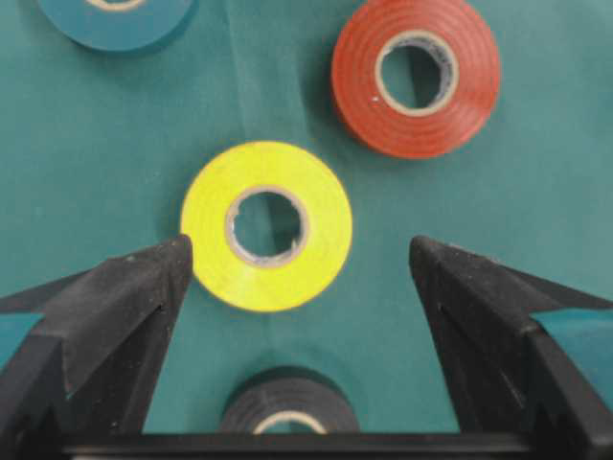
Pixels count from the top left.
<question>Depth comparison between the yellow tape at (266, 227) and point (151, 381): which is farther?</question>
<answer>The yellow tape at (266, 227)</answer>
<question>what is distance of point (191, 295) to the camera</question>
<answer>0.287 m</answer>
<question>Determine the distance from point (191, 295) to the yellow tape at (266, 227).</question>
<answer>0.048 m</answer>
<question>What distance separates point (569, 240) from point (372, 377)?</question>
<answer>0.116 m</answer>
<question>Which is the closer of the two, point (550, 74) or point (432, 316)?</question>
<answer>Point (432, 316)</answer>
